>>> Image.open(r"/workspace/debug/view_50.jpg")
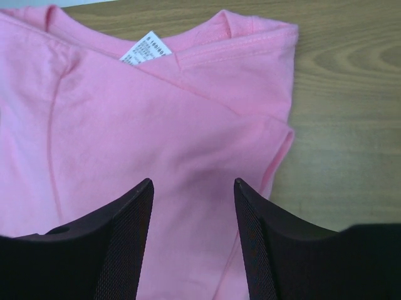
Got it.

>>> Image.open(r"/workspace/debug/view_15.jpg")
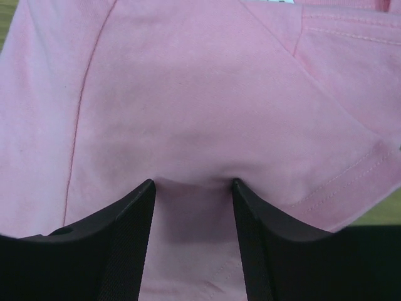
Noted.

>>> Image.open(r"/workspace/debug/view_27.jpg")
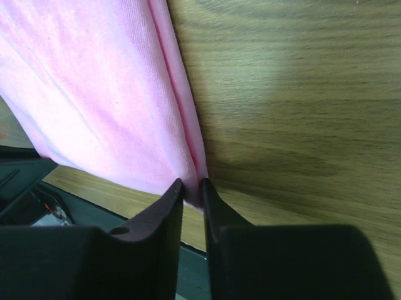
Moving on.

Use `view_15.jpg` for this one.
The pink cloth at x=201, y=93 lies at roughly 152 mm from the camera.
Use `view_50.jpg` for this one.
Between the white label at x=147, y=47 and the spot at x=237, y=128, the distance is 95 mm.
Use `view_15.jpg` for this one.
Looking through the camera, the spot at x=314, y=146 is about 145 mm away.
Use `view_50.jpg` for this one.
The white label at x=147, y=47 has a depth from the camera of 191 mm.
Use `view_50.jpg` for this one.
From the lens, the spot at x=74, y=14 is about 206 mm away.
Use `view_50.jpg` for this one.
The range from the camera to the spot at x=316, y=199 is 173 mm.
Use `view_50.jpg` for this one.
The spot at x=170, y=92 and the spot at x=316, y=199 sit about 134 mm from each other.
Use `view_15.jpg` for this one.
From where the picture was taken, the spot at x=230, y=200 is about 155 mm away.
